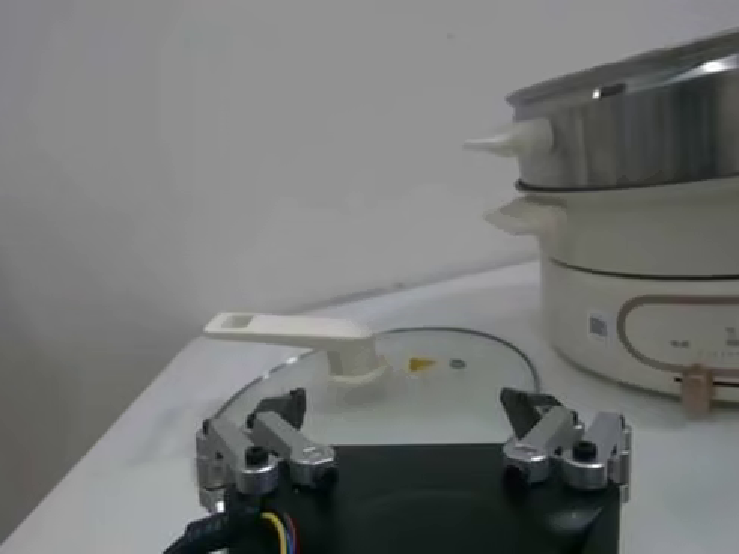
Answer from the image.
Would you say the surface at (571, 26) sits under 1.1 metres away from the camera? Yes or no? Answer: yes
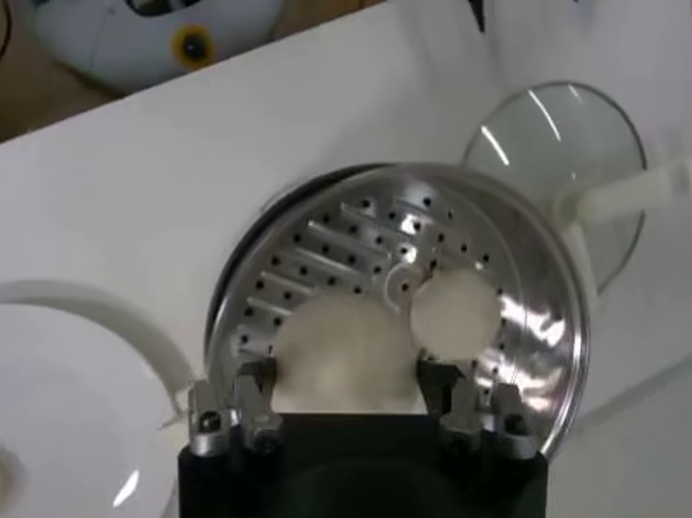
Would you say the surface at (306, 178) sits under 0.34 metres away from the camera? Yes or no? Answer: no
